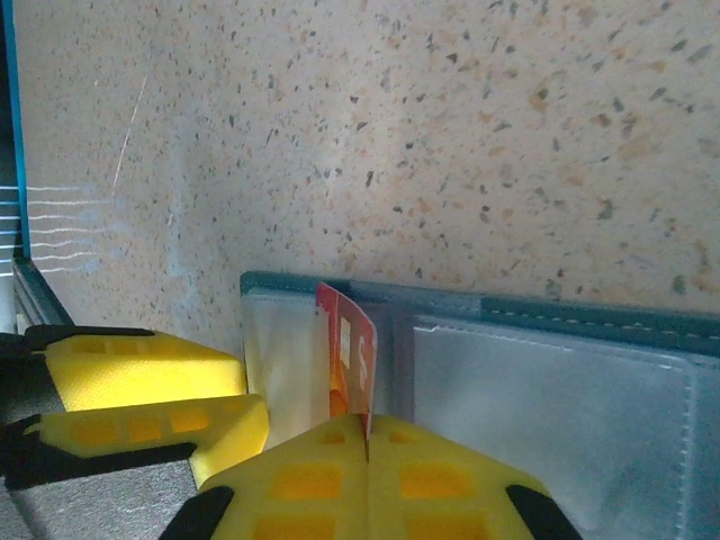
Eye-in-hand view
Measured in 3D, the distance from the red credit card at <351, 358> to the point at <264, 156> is 0.08 metres.
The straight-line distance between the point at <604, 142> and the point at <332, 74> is 0.08 metres.
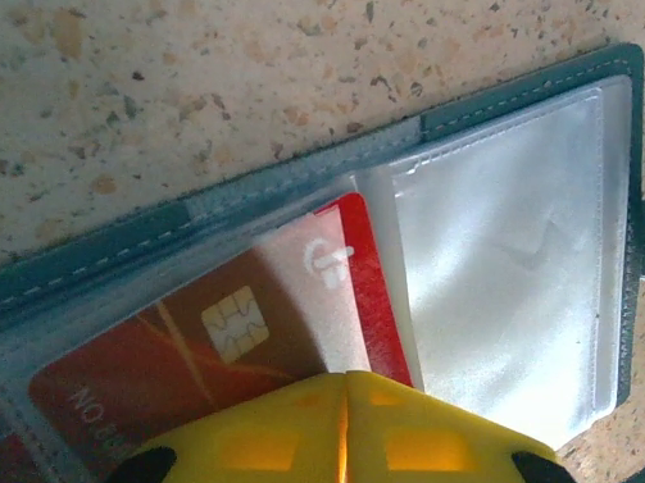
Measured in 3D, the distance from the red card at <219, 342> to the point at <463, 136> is 0.06 metres.
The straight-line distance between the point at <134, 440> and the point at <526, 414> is 0.10 metres.
